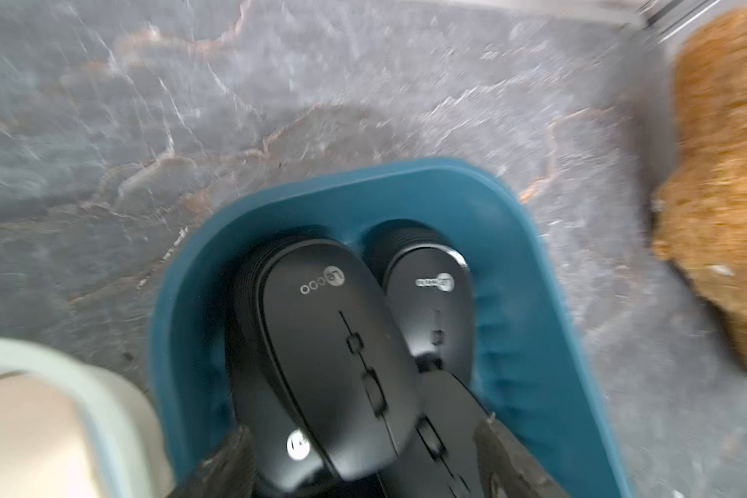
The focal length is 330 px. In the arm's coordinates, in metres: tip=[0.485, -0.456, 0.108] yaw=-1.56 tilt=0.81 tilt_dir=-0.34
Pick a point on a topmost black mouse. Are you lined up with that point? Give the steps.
Topmost black mouse: pixel (329, 345)
Where the gripper would land if it went straight down: (340, 428)
Error right in the picture ≈ -0.005 m
Error up in the picture ≈ 0.028 m
Picture right, in the arm's axes = (cos(yaw), sin(yaw)) = (cos(-1.56), sin(-1.56)) = (0.011, -1.000)
Picture up, in the arm's axes = (-sin(yaw), cos(yaw)) = (1.000, 0.011)
Move = error right * picture right + error up * picture up = -0.005 * (0.011, -1.000) + 0.028 * (1.000, 0.011) = (0.028, 0.005) m
Target = tip + move = (0.485, -0.456) + (0.028, 0.005) = (0.513, -0.451) m
Distance to move = sqrt(0.028^2 + 0.005^2) = 0.028 m
Lined up (within 0.02 m)? 0.028 >= 0.02, so no
